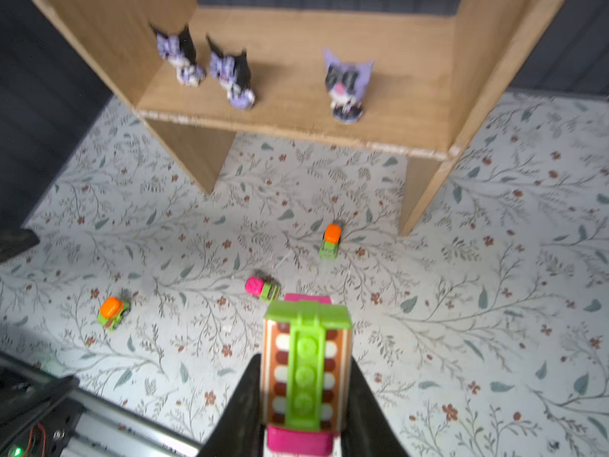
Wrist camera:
How far is the pink-and-green truck at (308, 336) away from the surface at (16, 368)? Report lengths in centimetres.
64.2 cm.
The pink-and-green truck at (308, 336): less than 3 cm from camera? Return a boolean.
False
depth check: the surface at (48, 53) beyond the surface at (257, 52)? Return a boolean.
True
I'd like the distance from the camera to the surface at (16, 368). Report lengths in centimetres.
43.7 cm.
How far away from the viewer does the surface at (464, 428) sit? Report lengths in centimetres.
34.3 cm.
Which would the camera see as farther away: the surface at (308, 38) or the surface at (505, 144)?
The surface at (505, 144).
